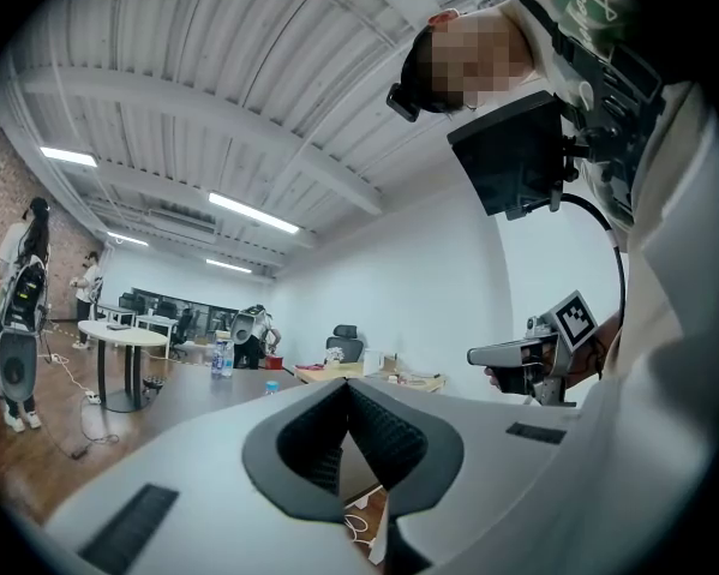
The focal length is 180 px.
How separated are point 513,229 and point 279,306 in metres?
5.063

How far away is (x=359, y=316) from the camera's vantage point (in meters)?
2.472

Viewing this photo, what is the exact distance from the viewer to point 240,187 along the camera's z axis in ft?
7.298

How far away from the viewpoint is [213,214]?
2.286 m

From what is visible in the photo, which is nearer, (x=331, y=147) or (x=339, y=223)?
(x=331, y=147)

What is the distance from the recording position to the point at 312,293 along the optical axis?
349.8 cm

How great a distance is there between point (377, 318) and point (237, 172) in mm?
2758

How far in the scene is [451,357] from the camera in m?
1.512

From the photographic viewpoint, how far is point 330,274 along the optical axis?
3.173 m

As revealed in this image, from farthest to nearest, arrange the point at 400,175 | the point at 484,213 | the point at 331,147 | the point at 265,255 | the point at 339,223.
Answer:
the point at 265,255 → the point at 339,223 → the point at 400,175 → the point at 331,147 → the point at 484,213

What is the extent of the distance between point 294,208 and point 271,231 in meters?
0.641

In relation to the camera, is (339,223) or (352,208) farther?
(339,223)

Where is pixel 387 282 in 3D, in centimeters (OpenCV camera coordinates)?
(34.4, -6.0, 224.4)

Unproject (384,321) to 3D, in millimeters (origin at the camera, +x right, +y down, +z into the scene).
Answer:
(303, 404, 2146)

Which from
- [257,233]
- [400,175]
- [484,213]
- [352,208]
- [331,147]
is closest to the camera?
[484,213]

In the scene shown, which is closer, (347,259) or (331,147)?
(331,147)

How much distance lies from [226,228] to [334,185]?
311.4 centimetres

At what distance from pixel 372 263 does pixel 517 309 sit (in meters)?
1.760

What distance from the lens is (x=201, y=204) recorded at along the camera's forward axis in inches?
83.05

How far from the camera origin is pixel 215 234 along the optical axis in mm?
2997

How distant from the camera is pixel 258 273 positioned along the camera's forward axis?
5098 millimetres

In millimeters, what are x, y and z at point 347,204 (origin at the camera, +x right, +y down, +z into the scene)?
(-185, -1342, 2768)

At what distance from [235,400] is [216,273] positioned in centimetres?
502.3
